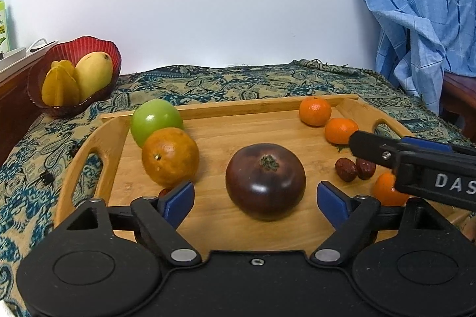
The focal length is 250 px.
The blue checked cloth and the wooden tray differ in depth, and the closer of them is the wooden tray.
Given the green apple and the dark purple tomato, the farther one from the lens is the green apple.
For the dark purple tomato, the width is 2.5 inches.
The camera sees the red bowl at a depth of 17.6 inches.
